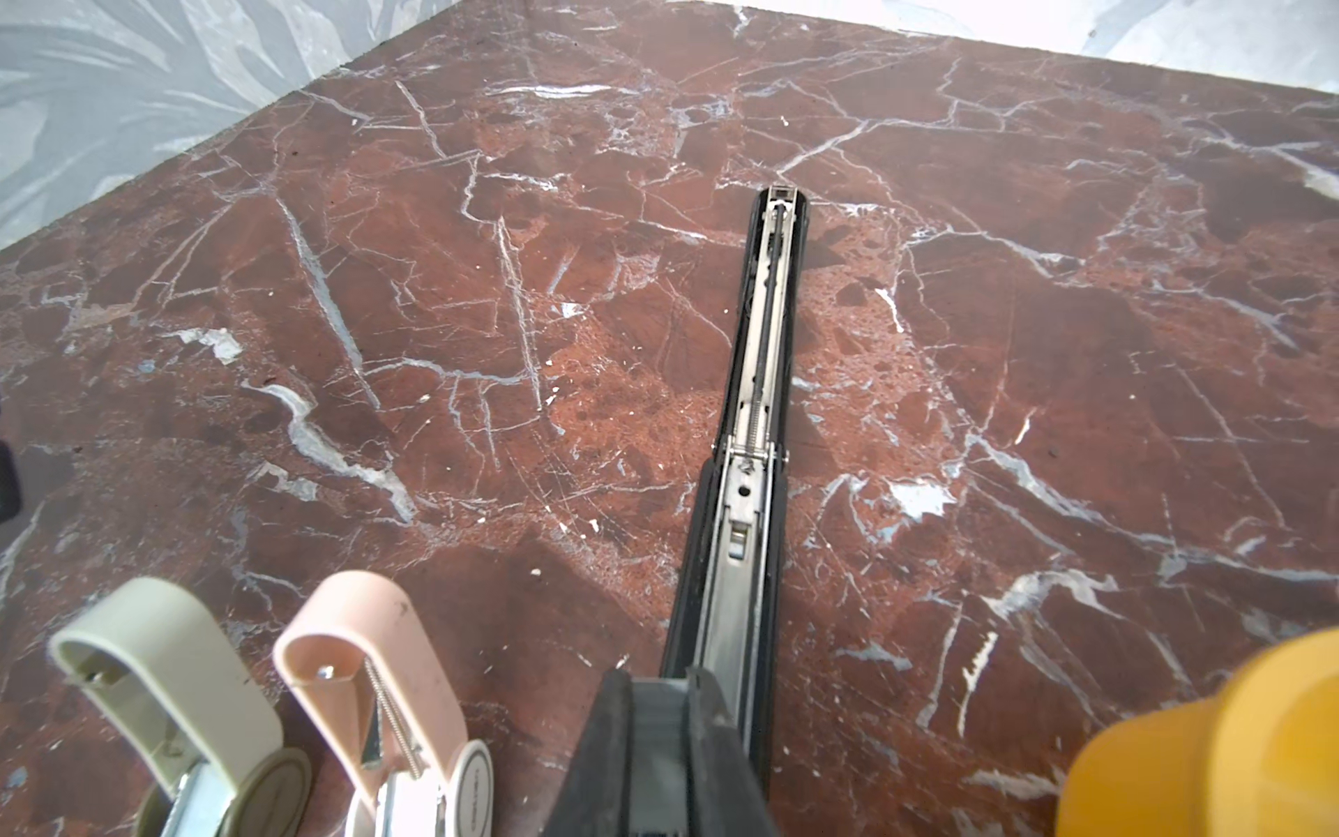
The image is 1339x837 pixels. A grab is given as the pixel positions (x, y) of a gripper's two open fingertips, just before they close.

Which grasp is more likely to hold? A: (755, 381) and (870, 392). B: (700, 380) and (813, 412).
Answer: B

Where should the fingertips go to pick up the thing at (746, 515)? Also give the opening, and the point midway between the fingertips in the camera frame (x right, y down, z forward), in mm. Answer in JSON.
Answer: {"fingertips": [[698, 399], [812, 416]], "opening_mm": 46, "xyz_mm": [41, -5, 191]}

